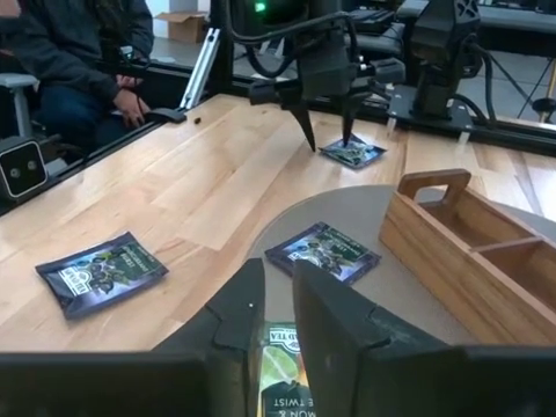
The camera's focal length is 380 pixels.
Can you tell if the point at (280, 178) is more than 20 centimeters away from the camera? True or false?
=> true
Need the closer of the point at (56, 110) and the point at (498, 187) to the camera.
=> Measured from the camera, the closer of the point at (56, 110) and the point at (498, 187) is the point at (498, 187).
Looking at this photo, what's the depth of the point at (139, 175)?
=> From where the picture was taken, the point at (139, 175) is about 40.2 centimeters away.
